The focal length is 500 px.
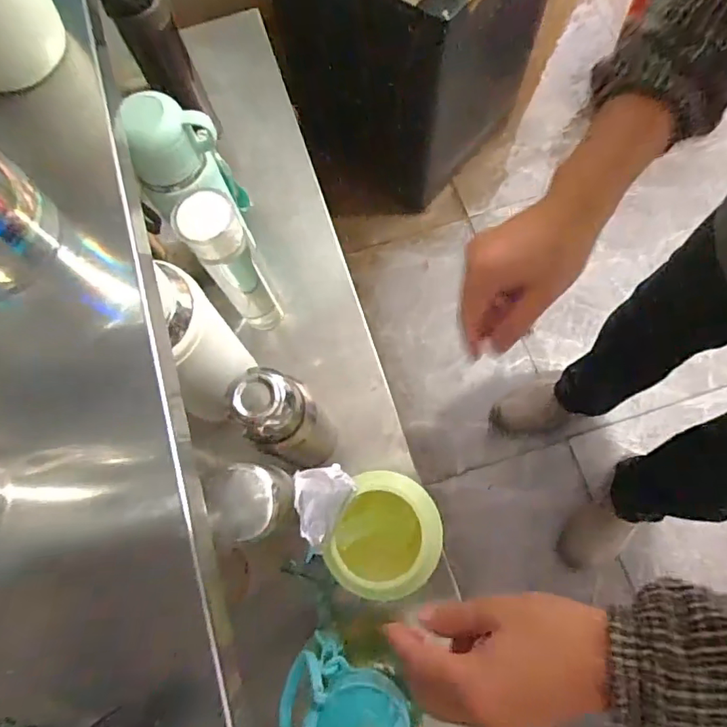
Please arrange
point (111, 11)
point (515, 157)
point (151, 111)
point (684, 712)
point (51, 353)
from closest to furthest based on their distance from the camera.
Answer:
point (684, 712), point (51, 353), point (151, 111), point (111, 11), point (515, 157)

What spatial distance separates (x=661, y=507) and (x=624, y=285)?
57.5 centimetres

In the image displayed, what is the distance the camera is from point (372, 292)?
1201 millimetres

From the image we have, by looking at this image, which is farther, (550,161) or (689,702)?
(550,161)

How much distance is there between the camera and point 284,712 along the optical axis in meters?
0.395

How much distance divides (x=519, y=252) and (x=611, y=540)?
0.874 metres

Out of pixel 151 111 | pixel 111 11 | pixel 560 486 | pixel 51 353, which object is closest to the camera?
pixel 51 353

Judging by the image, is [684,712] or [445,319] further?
[445,319]

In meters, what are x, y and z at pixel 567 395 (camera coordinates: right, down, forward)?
(0.415, 0.065, 1.025)

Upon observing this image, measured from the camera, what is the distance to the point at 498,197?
50.24 inches

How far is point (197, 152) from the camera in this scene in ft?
1.608

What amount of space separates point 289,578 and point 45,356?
1.137 ft

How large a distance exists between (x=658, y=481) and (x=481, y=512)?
1.117ft

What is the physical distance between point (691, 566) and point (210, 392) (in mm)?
1046

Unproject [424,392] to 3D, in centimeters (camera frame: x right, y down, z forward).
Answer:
(13.5, 6.3, 110.3)

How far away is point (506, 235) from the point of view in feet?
1.290

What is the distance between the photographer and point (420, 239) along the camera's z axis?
1.284 metres

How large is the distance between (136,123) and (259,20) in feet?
1.772

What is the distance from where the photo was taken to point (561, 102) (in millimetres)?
1386

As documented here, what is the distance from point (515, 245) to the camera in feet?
1.269

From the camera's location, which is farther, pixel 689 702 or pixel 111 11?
pixel 111 11

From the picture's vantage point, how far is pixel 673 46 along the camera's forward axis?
0.321 metres

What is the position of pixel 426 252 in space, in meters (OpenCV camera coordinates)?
(0.155, -0.270, 1.230)
